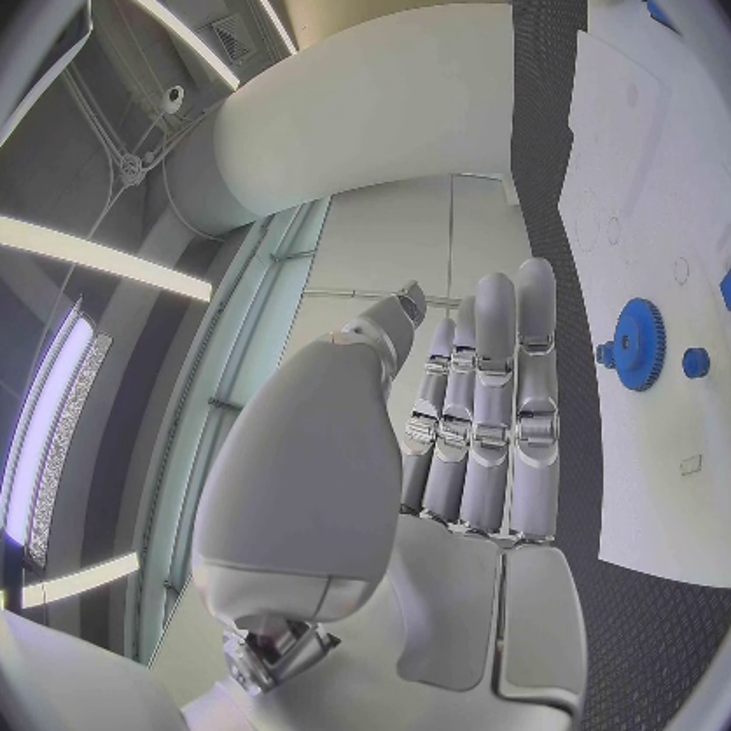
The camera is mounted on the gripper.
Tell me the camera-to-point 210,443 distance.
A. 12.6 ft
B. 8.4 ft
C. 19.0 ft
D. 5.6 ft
D. 5.6 ft
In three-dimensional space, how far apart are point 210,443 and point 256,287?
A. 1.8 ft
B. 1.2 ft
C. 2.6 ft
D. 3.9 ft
D. 3.9 ft
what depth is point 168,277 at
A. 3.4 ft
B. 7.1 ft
A. 3.4 ft
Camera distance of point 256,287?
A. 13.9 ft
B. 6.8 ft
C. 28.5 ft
B. 6.8 ft
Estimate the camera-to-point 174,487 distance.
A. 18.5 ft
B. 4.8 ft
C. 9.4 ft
B. 4.8 ft
